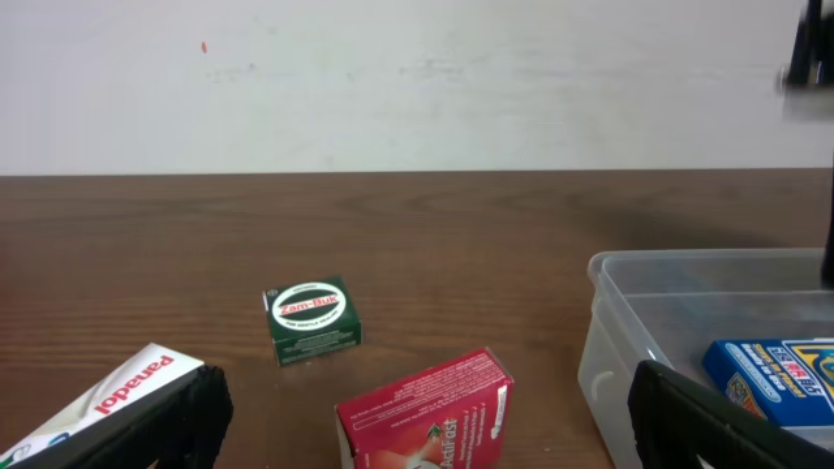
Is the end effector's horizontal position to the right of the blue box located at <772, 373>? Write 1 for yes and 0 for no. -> 0
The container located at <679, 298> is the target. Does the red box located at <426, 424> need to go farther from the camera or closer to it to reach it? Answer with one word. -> farther
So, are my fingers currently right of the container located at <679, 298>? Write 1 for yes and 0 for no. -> 0
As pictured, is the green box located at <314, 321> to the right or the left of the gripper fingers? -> left
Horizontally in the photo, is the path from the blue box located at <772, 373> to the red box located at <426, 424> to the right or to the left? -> left
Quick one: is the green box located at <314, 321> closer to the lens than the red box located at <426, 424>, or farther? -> farther
